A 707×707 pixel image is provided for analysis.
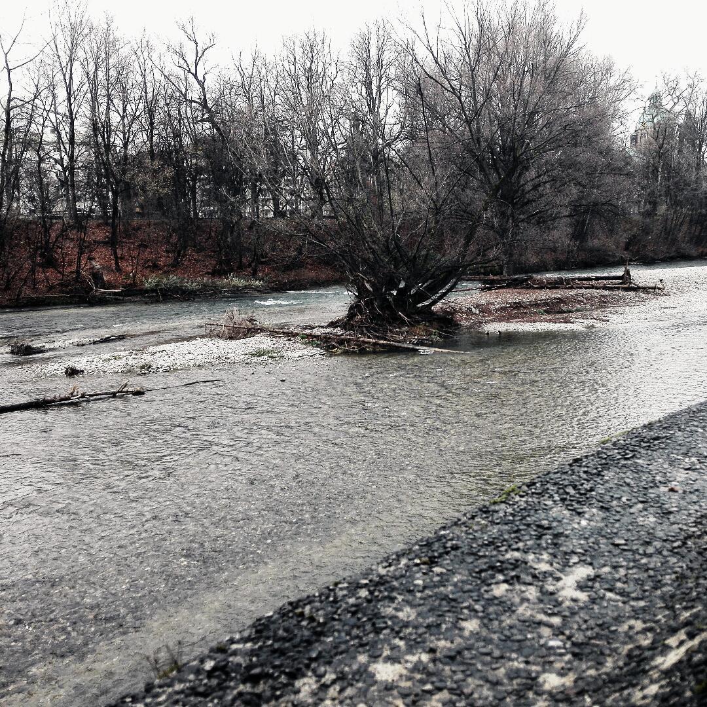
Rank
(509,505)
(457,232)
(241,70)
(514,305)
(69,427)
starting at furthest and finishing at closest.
1. (241,70)
2. (457,232)
3. (514,305)
4. (69,427)
5. (509,505)

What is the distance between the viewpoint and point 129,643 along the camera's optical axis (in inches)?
120

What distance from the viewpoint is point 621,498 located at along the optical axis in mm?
4160

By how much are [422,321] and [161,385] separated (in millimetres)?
6439

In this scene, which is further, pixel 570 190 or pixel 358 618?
pixel 570 190

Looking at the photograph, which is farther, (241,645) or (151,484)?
(151,484)

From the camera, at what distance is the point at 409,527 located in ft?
13.5

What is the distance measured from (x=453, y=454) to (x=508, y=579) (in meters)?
2.29

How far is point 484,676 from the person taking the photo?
2.55 meters

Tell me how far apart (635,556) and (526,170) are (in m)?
26.5

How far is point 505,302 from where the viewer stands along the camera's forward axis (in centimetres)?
1823

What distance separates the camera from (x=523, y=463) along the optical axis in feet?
16.9

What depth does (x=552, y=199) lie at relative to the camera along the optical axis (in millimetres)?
28328

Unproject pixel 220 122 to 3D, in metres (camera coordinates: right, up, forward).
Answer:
(-7.73, 13.44, 33.91)

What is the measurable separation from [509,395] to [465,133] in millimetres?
19150

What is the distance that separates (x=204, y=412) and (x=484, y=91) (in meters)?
18.6

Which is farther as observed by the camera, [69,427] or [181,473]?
[69,427]

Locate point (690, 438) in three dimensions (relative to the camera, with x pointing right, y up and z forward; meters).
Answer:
(3.05, -0.77, 5.28)

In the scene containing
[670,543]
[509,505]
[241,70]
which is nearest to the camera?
[670,543]

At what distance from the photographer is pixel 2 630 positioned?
3201mm

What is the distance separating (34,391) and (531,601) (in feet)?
28.4

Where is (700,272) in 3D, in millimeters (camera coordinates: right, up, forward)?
(16518, 3853, 27828)

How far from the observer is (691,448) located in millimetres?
5039
